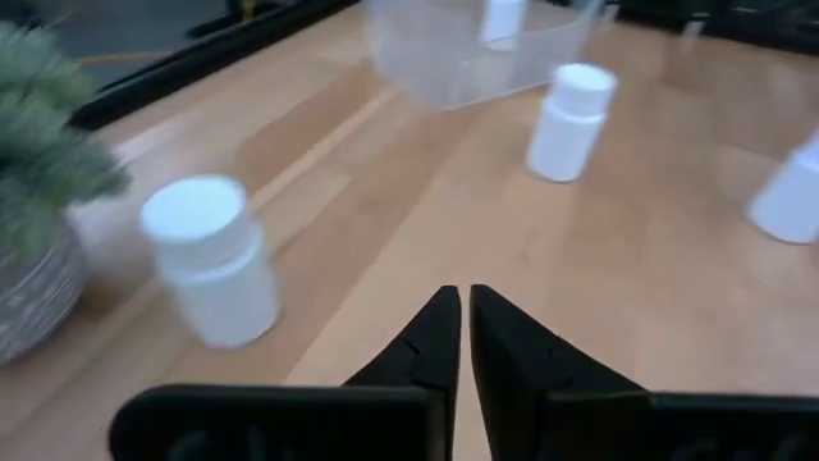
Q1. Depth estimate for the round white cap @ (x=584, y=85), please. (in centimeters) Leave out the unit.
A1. 25.5

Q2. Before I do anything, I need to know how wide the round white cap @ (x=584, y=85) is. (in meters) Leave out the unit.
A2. 0.037

